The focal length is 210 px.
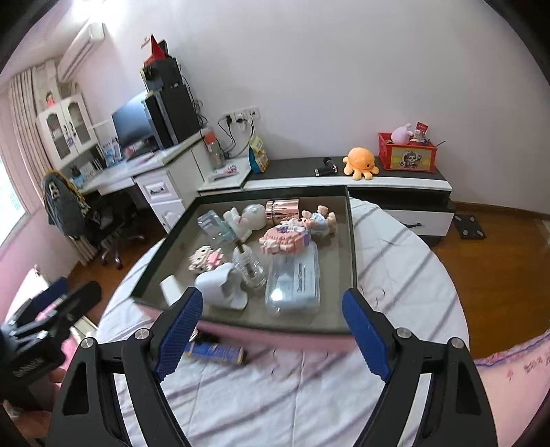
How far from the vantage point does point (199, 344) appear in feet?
0.702

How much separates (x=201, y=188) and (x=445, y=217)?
1.455m

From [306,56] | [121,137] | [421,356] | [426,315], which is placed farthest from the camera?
[121,137]

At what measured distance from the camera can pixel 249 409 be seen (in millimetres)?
159

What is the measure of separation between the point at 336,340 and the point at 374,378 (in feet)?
0.218

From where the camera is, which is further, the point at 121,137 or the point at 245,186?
the point at 121,137

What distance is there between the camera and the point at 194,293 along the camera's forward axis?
0.341ft

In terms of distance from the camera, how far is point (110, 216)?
1400 mm

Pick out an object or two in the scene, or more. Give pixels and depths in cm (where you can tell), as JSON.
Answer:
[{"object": "clear flosser case", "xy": [296, 282]}, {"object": "white toy", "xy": [246, 220], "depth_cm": 32.6}, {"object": "doll", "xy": [318, 220], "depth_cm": 28.8}, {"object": "tray", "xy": [349, 242]}, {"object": "small glass bottle", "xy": [249, 265]}, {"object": "cat", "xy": [205, 258], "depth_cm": 29.9}]

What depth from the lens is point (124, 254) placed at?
64.54 inches

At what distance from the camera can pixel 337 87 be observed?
0.950m

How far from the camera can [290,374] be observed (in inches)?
7.17

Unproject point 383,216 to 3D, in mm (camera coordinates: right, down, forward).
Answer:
(187, -32, 317)

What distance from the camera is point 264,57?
90.5 centimetres

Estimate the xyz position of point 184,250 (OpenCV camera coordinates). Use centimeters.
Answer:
(-15.1, 2.7, 34.9)

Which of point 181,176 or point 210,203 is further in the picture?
point 181,176

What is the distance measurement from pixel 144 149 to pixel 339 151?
1.430m

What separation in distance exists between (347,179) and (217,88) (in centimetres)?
98.7
